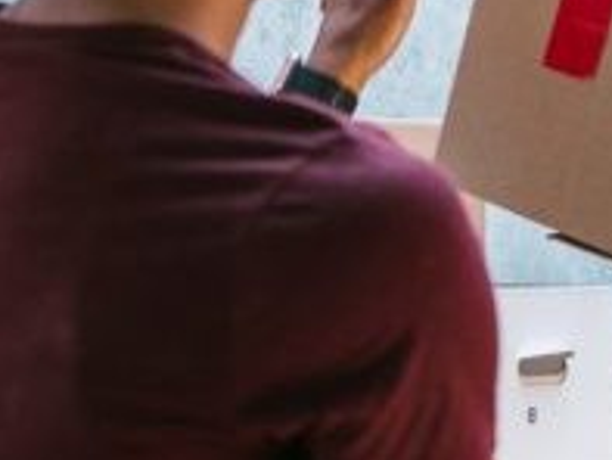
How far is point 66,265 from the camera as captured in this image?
0.89 meters

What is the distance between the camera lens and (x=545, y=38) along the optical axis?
61.9 inches

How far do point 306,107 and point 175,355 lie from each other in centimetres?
12

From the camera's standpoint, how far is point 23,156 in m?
0.91

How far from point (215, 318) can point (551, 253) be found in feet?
7.21

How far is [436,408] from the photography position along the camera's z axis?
874 millimetres

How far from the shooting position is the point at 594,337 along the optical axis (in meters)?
2.61

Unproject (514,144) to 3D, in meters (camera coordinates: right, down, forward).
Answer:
(0.15, -0.06, 1.60)

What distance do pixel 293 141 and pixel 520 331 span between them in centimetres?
166

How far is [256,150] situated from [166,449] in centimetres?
12

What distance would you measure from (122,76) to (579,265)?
7.27 feet

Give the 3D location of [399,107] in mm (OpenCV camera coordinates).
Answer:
(128, -168, 2987)

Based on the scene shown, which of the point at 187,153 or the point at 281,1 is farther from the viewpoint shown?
the point at 281,1

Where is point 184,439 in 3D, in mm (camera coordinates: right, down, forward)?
(-47, 83, 875)

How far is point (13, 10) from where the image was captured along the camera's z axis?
99 centimetres

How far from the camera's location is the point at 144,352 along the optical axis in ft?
2.85

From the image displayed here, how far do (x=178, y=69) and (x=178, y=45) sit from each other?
0.01m

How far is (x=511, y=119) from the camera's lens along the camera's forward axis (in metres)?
1.61

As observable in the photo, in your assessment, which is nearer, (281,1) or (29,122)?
(29,122)

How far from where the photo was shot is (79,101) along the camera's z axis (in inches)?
35.7
